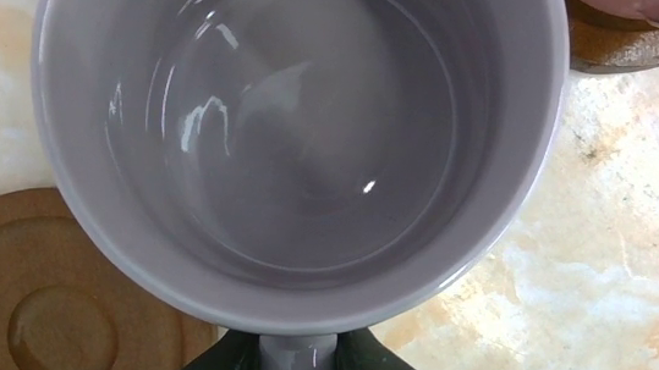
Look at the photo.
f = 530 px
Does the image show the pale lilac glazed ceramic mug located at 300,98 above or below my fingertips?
above
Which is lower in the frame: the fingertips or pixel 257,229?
the fingertips
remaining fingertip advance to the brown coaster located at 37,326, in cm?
about 1.7 centimeters
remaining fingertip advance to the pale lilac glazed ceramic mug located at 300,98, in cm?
about 3.5 centimeters
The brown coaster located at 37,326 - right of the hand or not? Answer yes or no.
no
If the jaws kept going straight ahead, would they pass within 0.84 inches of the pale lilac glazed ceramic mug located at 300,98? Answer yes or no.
no
